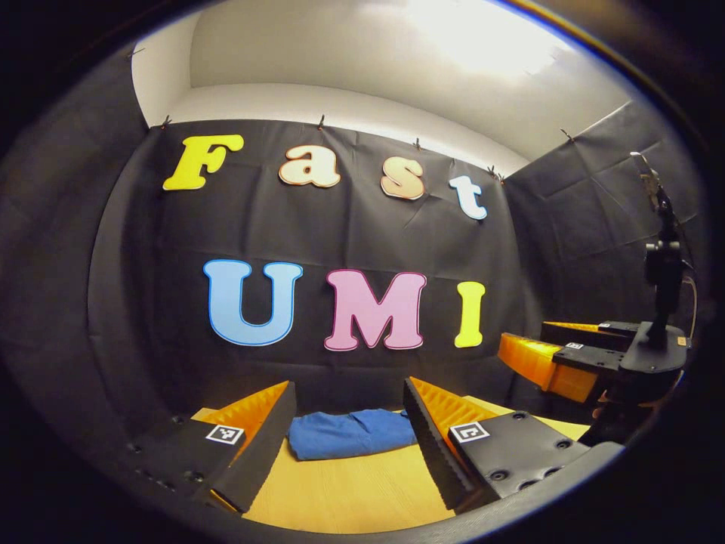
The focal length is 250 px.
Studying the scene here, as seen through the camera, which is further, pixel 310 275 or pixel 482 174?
pixel 482 174

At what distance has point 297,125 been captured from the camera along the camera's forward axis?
0.822 meters

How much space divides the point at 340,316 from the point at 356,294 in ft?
0.303

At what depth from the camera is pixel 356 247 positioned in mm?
790

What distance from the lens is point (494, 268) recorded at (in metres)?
0.938

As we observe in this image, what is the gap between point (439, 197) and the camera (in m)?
0.920

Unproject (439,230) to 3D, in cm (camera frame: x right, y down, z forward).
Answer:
(30.1, -18.1, 88.9)

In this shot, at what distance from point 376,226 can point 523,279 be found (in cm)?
77.7

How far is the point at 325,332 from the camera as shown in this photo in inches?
28.68

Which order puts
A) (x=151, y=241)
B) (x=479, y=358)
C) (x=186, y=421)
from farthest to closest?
1. (x=479, y=358)
2. (x=151, y=241)
3. (x=186, y=421)

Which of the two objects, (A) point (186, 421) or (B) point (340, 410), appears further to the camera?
(B) point (340, 410)

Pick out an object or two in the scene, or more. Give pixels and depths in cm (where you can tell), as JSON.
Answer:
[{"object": "black cloth wall", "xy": [348, 218], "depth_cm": 79.6}, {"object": "soft blue cloth garment", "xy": [351, 433]}, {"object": "pale wooden counter", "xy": [355, 490]}]

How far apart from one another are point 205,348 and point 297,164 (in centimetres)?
78.8

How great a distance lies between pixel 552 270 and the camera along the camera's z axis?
0.843 meters

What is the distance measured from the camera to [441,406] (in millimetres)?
98

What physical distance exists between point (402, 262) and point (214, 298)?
632 mm

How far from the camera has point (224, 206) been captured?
68.8cm

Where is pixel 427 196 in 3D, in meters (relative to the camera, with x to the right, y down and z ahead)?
(0.262, -0.341, 0.902)
